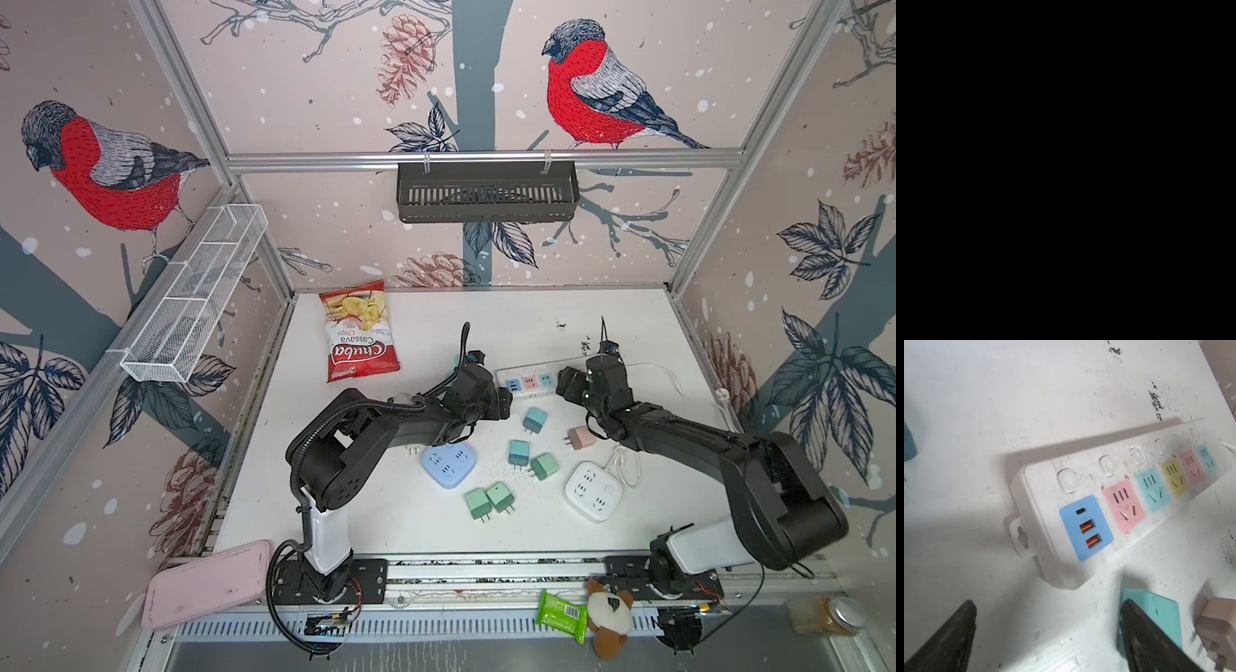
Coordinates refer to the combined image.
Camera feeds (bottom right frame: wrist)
Measured from the fingertips, the teal plug adapter at (x=1162, y=607) is 10.0 centimetres away.
